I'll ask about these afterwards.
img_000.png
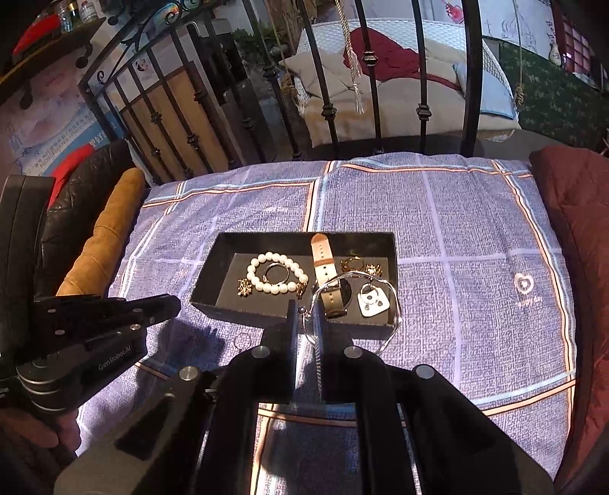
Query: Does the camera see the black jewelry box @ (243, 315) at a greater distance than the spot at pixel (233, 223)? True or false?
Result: false
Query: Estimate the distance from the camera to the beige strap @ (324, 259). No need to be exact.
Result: 0.19m
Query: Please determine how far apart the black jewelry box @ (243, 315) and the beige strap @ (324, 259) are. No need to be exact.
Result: 0.09m
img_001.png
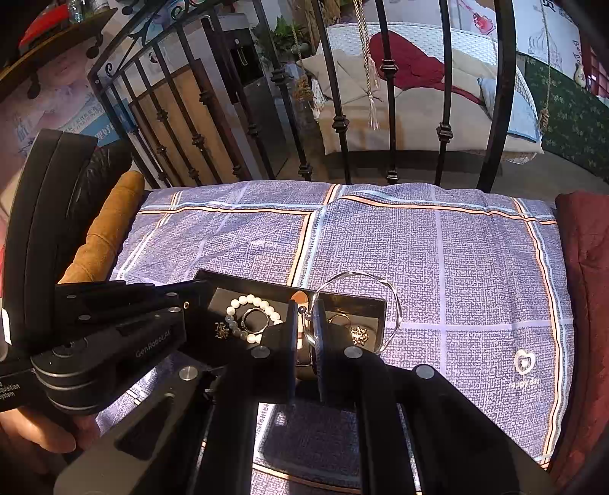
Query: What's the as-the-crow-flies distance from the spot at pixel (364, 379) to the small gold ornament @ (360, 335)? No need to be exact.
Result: 0.15m
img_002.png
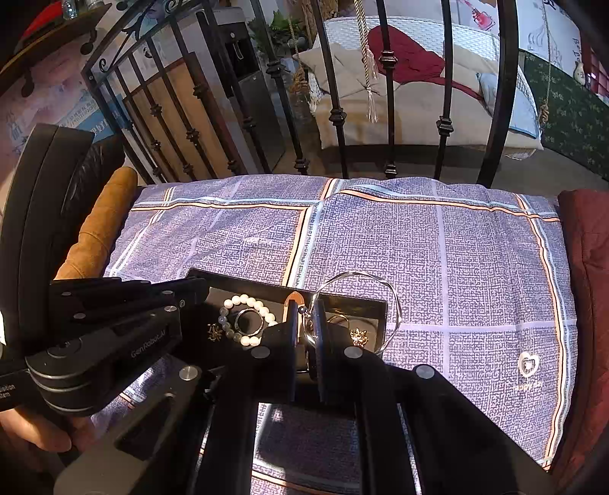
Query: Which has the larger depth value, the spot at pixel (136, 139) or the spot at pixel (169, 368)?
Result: the spot at pixel (136, 139)
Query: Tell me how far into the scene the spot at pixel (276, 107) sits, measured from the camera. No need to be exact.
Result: 1.23m
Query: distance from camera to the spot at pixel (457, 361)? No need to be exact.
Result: 0.15m
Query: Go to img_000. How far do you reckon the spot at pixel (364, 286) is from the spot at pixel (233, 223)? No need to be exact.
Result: 0.20m
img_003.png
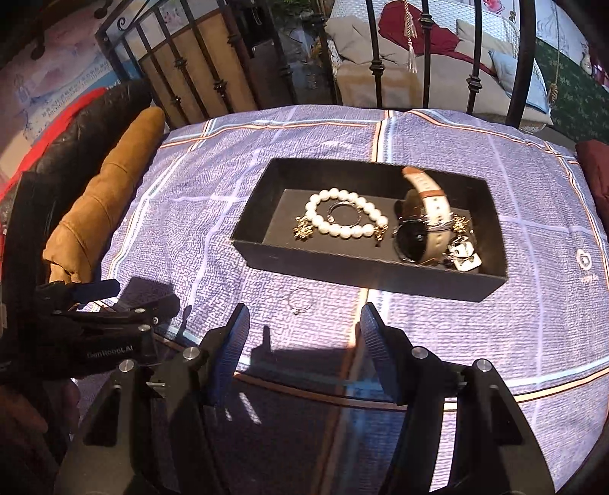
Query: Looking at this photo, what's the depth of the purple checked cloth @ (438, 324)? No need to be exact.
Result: 0.14m
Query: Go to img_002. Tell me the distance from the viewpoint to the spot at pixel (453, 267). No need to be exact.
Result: 0.21m
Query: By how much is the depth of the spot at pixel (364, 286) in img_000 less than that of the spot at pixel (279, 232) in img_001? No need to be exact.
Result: 0.06m
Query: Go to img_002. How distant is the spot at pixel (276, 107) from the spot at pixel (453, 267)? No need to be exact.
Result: 1.38m
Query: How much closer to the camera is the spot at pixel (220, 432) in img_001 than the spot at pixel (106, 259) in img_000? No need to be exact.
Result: 0.27m
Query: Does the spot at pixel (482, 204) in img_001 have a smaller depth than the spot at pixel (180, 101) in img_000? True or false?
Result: true
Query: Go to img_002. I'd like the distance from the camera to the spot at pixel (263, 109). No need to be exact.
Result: 1.05m
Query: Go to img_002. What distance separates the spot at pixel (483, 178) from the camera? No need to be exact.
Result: 0.40m
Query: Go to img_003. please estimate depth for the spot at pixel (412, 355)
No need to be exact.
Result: 0.07m
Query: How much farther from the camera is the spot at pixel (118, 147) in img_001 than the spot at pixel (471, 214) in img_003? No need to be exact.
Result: 0.22m
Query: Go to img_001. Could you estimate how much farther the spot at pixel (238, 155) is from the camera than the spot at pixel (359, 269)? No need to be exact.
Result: 0.41m
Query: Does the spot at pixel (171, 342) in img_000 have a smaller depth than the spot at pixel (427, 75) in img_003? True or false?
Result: true
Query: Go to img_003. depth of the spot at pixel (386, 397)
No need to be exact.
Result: 0.12m
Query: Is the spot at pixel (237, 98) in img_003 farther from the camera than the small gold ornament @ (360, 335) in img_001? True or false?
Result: true
